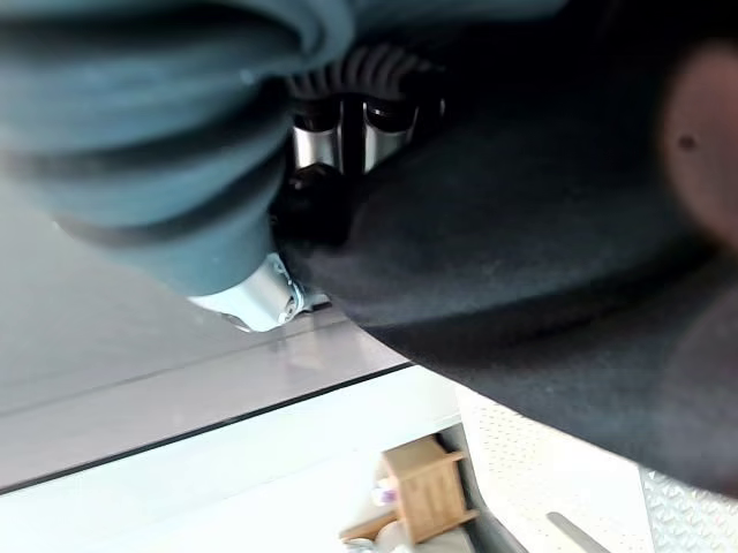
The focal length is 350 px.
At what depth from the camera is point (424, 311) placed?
7.1cm

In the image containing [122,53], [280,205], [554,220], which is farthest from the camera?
[280,205]

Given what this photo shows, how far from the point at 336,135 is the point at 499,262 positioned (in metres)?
0.060

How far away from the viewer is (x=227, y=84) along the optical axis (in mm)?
47

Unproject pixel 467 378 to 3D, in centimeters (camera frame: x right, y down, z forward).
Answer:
(2.1, 1.7, 6.8)

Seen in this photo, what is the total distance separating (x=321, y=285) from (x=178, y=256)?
0.033m

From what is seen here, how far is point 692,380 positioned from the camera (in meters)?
0.050

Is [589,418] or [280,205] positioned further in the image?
[280,205]

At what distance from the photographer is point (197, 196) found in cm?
5.8

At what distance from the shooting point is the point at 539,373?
2.31 inches

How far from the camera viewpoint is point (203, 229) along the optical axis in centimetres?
6.4

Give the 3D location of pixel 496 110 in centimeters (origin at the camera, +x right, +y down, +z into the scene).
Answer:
(2.6, -3.4, 6.5)

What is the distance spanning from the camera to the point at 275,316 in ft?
0.344

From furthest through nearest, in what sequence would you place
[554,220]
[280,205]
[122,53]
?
[280,205], [554,220], [122,53]

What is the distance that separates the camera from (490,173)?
0.065m

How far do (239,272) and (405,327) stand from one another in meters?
0.041

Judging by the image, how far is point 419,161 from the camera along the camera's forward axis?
0.073m

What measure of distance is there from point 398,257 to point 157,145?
45 millimetres

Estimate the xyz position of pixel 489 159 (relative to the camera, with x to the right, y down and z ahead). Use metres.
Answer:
(0.024, -0.024, 0.065)

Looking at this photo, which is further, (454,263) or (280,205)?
(280,205)

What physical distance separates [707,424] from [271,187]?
8.0cm

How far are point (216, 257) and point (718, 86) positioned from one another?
0.089 metres
